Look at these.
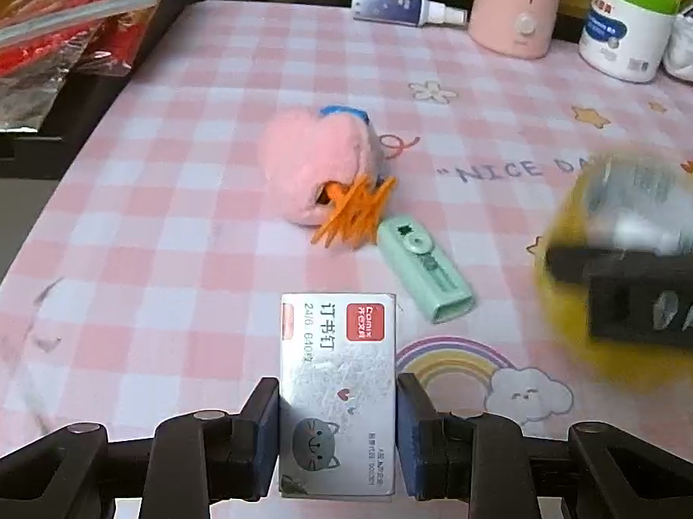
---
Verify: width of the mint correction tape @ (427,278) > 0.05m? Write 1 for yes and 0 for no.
0
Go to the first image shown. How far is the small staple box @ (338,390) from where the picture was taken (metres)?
0.136
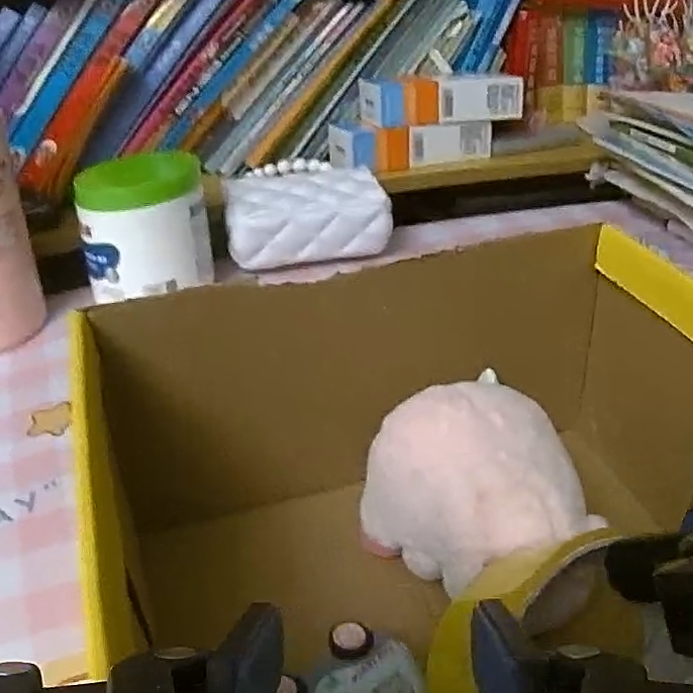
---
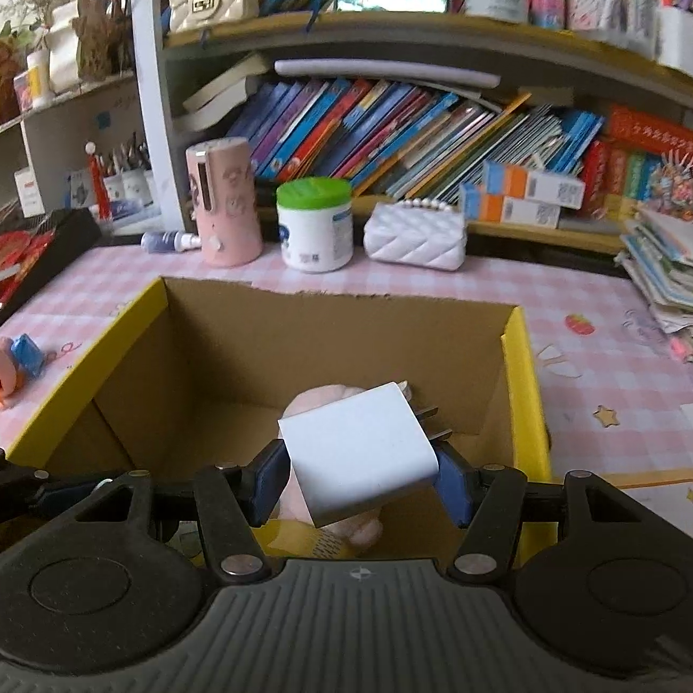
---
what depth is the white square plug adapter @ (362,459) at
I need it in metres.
0.124
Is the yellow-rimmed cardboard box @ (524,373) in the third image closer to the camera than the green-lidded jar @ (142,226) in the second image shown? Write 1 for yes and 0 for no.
1
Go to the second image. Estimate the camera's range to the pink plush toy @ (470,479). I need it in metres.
0.270
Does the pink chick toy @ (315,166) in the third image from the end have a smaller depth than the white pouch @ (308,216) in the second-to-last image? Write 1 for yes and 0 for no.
1
